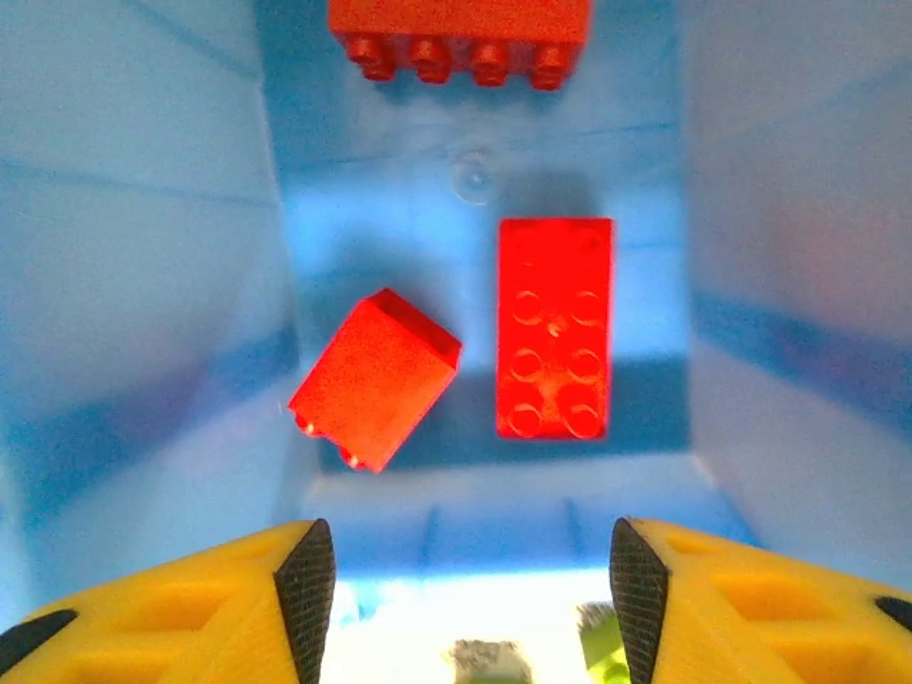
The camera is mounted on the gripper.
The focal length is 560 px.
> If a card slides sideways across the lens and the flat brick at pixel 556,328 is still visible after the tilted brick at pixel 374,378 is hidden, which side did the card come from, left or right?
left
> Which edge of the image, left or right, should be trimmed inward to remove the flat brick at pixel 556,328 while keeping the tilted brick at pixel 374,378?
right
